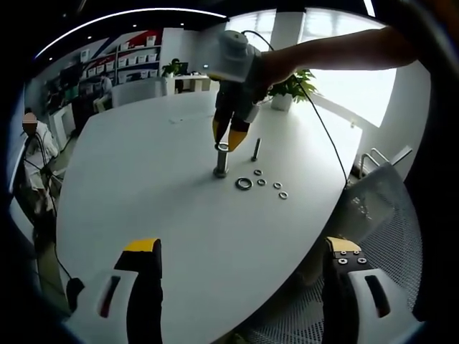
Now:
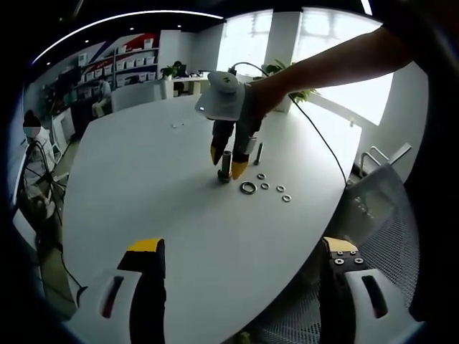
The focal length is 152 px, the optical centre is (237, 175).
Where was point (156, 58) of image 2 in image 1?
[158, 55]
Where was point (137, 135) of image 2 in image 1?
[136, 131]
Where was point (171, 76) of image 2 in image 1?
[172, 73]
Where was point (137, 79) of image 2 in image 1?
[139, 76]
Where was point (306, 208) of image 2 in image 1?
[304, 207]
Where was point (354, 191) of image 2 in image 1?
[353, 192]
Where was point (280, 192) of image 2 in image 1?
[277, 189]
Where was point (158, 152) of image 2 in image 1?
[155, 147]
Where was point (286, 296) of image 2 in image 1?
[280, 296]
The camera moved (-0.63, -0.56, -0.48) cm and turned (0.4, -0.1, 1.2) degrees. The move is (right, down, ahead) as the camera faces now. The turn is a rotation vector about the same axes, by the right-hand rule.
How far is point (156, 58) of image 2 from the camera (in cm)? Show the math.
Same point in image 1: (158, 55)
Lens distortion: too large to triangulate
Depth ≈ 303.2 cm
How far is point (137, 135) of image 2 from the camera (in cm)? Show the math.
Same point in image 1: (136, 131)
Lens distortion: too large to triangulate
Depth ≈ 45.6 cm
